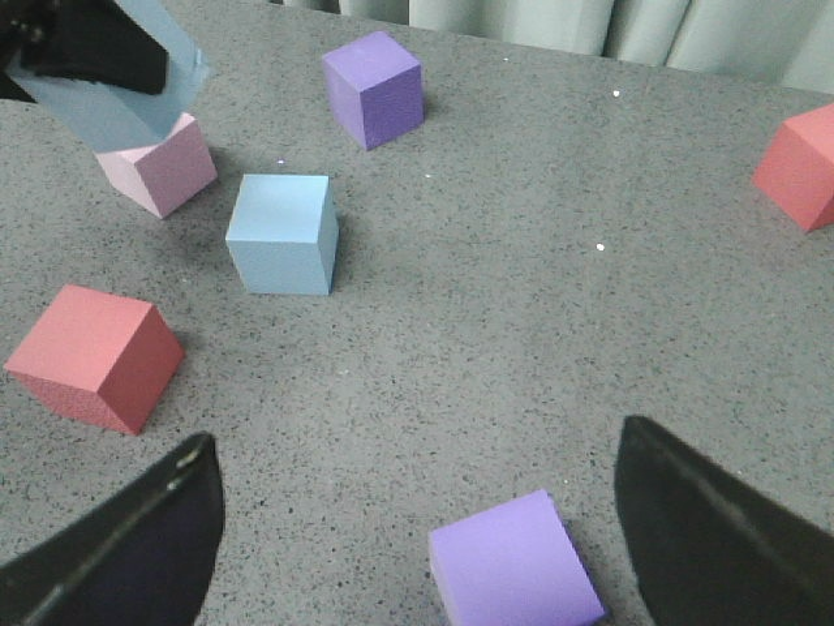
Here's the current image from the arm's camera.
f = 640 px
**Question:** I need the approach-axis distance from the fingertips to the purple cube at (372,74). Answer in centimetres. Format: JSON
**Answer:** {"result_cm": 43.9}

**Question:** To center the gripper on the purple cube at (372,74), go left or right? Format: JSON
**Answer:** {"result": "left"}

